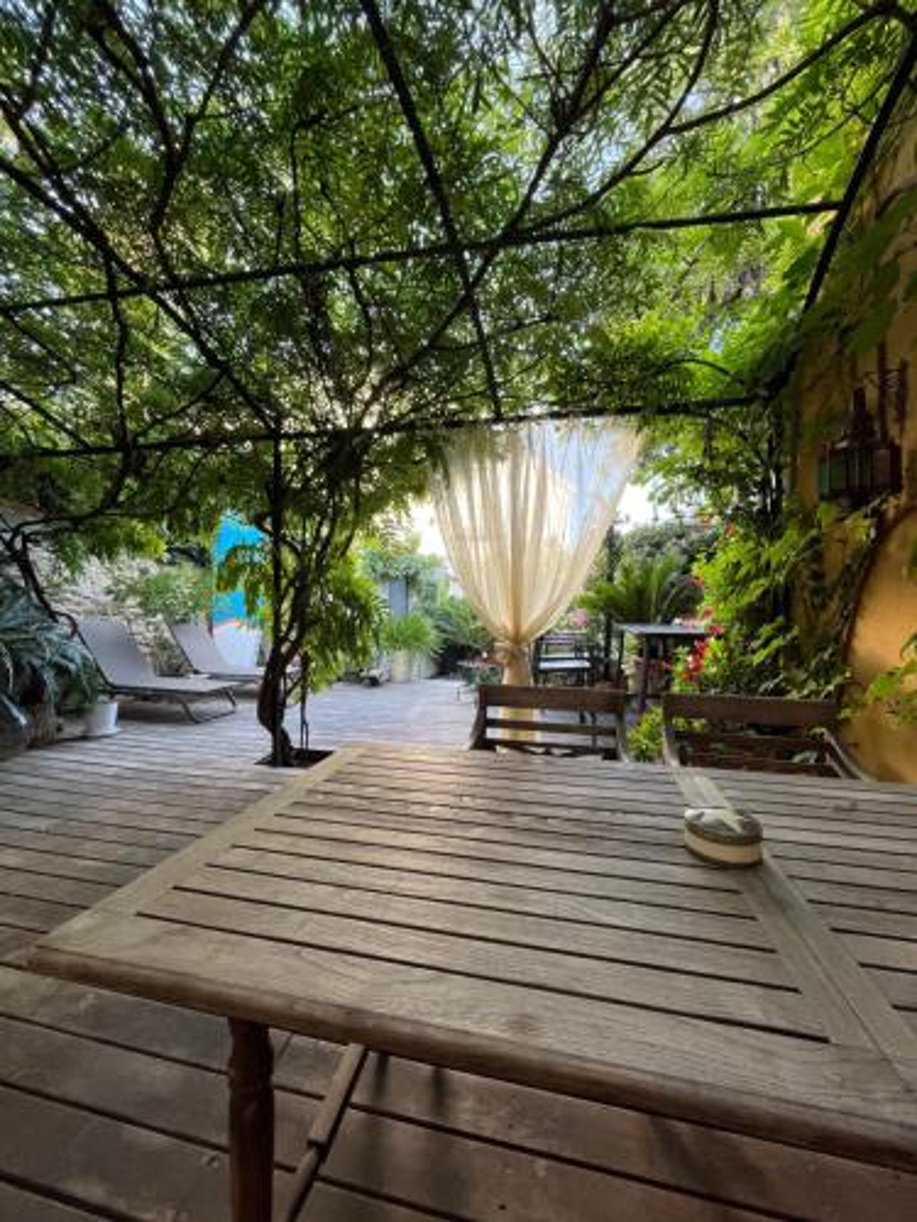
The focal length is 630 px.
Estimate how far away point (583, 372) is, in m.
2.876
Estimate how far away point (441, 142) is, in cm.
199.9
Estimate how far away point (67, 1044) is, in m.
1.734
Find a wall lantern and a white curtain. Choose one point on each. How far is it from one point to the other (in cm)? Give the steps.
Wall lantern: at (864, 450), depth ≈ 215.5 cm
White curtain: at (529, 521), depth ≈ 332.5 cm
Gap in the image plane ≈ 101.7 cm
Depth gap = 332.5 - 215.5 = 117.0 cm
Distance = √(gap in the image plane² + depth gap²) = √(101.7² + 117.0²) = 155.0 cm
